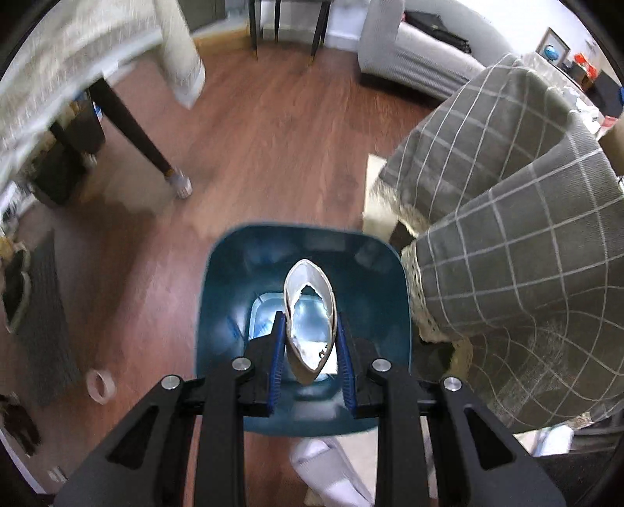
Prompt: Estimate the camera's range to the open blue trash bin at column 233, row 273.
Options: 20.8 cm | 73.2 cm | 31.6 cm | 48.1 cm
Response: 31.6 cm

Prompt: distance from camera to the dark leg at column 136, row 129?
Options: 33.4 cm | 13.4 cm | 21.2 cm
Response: 33.4 cm

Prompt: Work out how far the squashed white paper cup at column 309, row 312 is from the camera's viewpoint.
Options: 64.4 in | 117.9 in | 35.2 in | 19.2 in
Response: 19.2 in

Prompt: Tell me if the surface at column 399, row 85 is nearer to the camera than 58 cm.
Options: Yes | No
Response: No

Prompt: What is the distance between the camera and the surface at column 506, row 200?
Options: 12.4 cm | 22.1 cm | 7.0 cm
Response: 12.4 cm

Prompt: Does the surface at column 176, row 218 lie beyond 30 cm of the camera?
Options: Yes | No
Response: Yes

